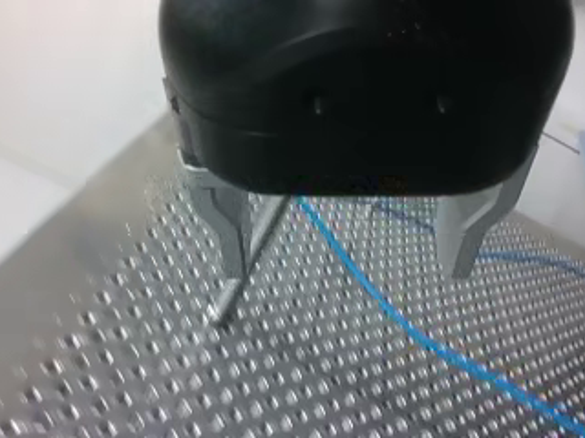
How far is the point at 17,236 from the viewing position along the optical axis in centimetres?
127.5

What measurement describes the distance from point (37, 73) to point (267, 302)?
1165 mm

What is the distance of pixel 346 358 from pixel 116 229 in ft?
0.626

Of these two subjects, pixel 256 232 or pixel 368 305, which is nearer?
pixel 256 232

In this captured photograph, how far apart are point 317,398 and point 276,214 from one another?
12.6 centimetres

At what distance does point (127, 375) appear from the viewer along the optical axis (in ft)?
1.019

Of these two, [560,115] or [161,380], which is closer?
[161,380]

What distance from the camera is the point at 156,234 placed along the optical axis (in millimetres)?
417

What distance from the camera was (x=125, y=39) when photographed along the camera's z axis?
1.262 meters

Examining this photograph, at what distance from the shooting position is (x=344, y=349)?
16.03 inches

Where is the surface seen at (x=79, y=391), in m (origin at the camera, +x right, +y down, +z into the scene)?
(-0.111, 0.090, 0.291)

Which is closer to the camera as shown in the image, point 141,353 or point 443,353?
point 141,353

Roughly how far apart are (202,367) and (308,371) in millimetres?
78

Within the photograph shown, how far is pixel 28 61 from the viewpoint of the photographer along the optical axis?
1325mm

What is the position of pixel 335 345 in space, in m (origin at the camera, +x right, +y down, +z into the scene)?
(0.032, 0.094, 0.406)

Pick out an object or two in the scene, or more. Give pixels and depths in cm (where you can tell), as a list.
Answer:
- bench (138,364): 31.9 cm
- blue cable (386,305)
- upright post (225,305): 36.6 cm

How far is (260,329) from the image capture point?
38.5 cm

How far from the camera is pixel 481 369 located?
0.463 meters
